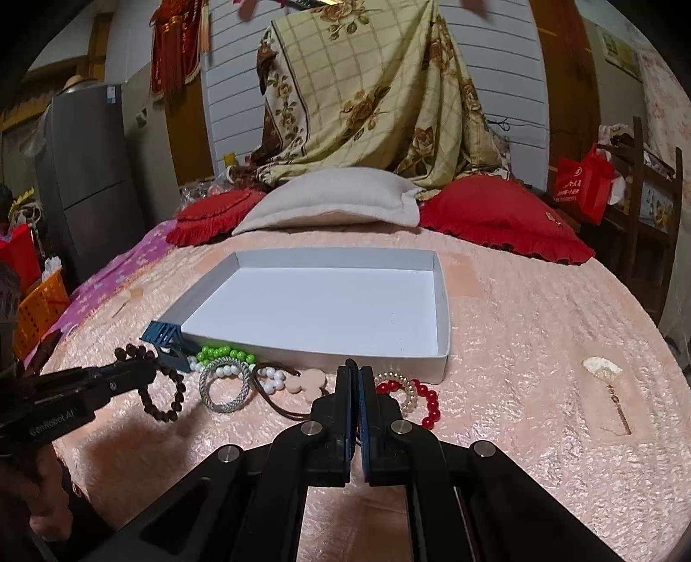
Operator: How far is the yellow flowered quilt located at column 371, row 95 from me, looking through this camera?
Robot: around 31.5 inches
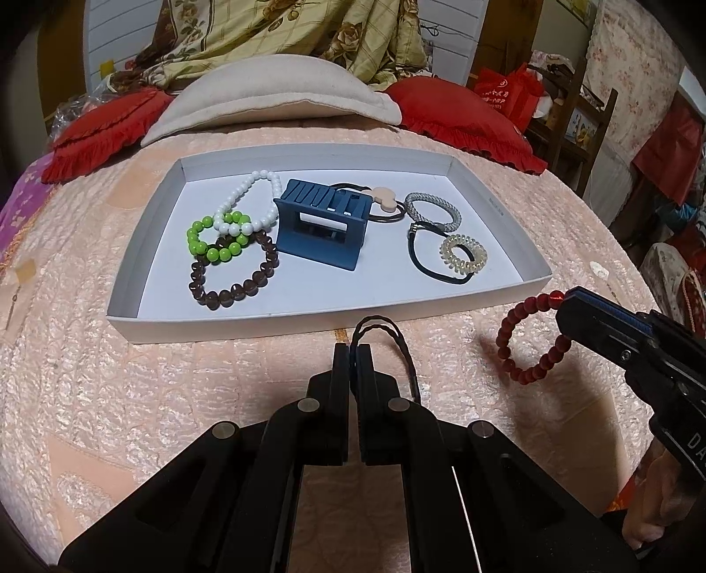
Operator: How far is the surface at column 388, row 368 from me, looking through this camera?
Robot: around 6.2 inches
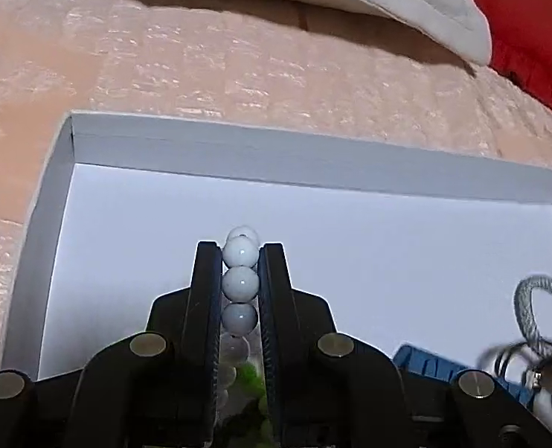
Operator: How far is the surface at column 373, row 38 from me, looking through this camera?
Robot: around 13.9 inches
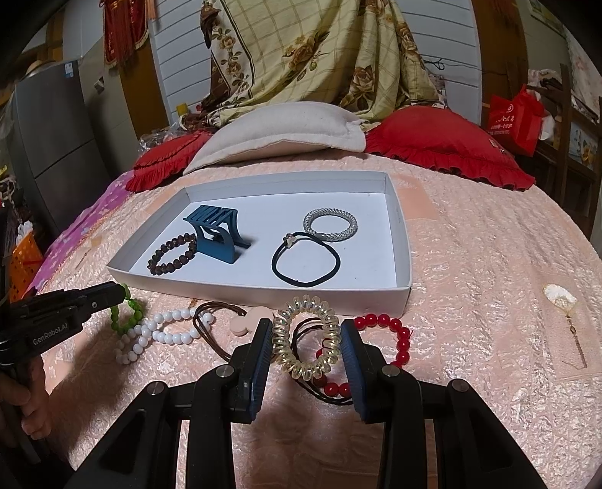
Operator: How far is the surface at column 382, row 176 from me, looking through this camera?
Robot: around 11.8 inches
